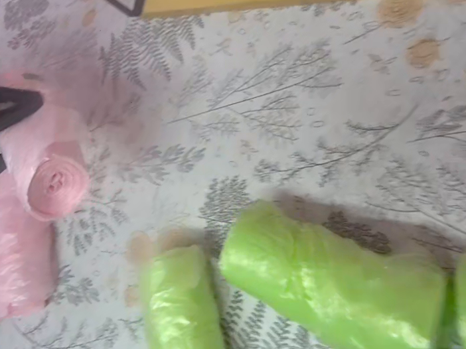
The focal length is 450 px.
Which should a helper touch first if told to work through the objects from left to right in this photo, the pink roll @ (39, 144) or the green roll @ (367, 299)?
The pink roll
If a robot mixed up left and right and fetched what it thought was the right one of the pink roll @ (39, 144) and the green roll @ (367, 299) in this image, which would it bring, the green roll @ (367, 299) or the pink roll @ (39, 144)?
The pink roll
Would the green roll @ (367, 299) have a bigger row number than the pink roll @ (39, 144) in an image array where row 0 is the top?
Yes
